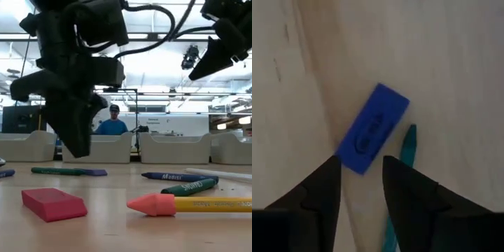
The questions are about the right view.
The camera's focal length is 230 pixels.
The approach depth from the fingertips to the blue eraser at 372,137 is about 0.02m.
